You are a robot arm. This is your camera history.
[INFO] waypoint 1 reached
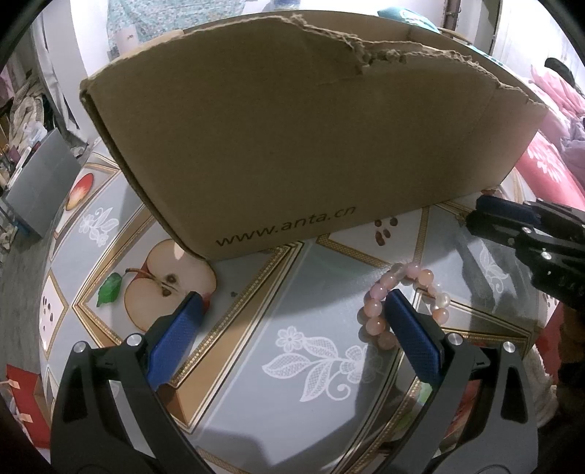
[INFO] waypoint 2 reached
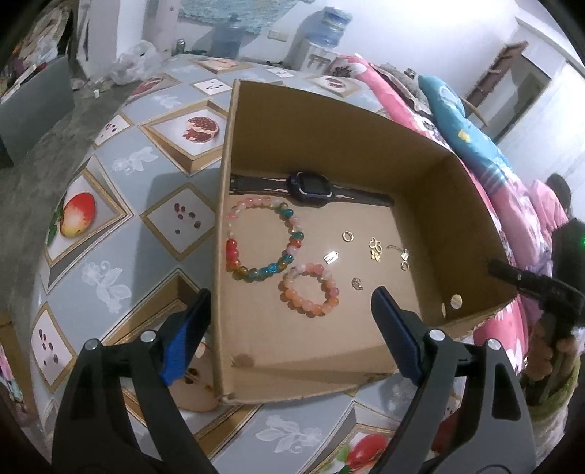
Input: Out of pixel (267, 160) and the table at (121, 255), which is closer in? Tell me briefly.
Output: The table at (121, 255), by the look of it.
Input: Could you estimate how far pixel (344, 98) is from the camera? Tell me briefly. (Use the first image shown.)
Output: It's 5.9 cm away.
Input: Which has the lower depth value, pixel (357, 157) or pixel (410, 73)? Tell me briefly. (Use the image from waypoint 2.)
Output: Should be pixel (357, 157).
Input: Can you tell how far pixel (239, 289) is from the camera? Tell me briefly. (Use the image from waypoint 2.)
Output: Its depth is about 18.2 cm.
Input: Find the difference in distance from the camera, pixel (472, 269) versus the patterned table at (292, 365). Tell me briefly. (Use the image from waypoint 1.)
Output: 2.3 cm, approximately.
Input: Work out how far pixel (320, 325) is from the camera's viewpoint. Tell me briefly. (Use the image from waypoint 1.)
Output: 10.8 cm.
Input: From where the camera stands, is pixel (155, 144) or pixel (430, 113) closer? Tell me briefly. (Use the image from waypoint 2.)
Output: I'd say pixel (155, 144).
